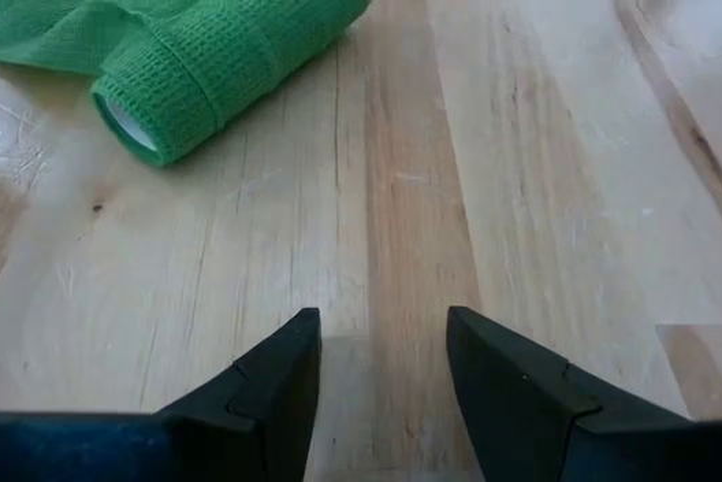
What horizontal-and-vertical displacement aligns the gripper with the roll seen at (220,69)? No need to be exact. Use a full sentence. You point straight at the roll seen at (220,69) after moving 0.05 m to the left and 0.06 m up.
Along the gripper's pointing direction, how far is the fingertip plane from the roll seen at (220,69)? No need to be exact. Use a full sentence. Depth-wise, along the approach, the roll seen at (220,69) lies in front of the fingers by 0.05 m.
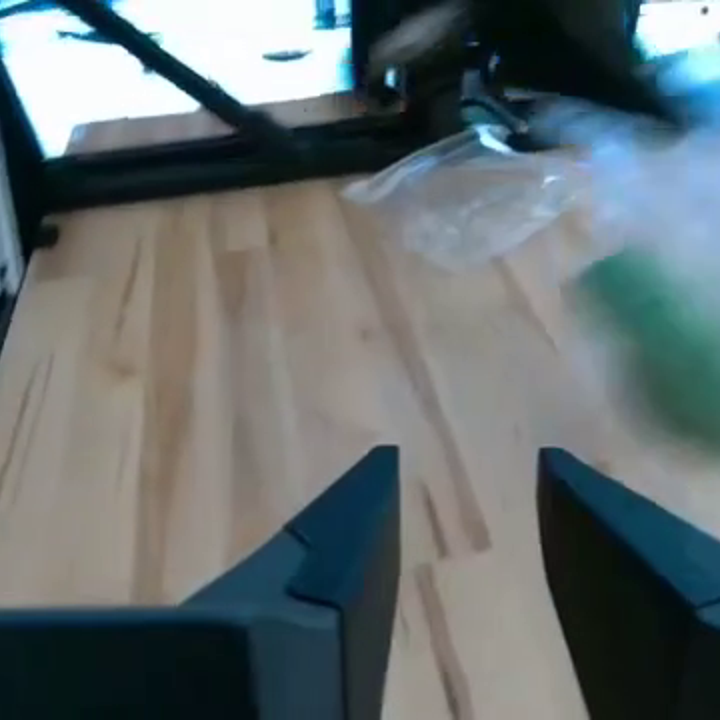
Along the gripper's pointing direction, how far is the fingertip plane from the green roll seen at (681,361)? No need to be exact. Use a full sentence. Depth-wise, along the approach, the green roll seen at (681,361) lies in front of the fingers by 0.30 m.
